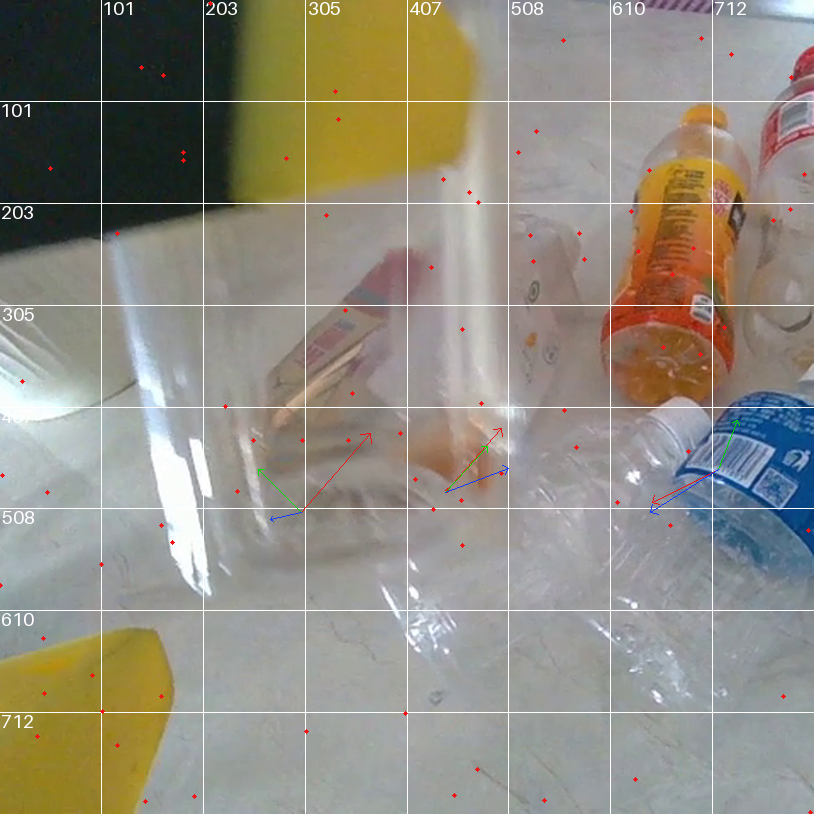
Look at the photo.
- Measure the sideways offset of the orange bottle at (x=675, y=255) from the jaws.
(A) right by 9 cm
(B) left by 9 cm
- A
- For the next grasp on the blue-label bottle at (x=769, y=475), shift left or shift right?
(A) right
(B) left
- A
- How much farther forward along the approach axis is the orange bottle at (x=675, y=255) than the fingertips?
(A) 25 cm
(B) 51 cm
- A
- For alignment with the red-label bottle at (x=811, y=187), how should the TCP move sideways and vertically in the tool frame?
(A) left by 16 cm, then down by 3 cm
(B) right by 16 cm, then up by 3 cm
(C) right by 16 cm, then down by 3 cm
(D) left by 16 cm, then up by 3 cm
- B
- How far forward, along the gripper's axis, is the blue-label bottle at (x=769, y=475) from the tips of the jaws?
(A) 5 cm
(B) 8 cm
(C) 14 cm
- C
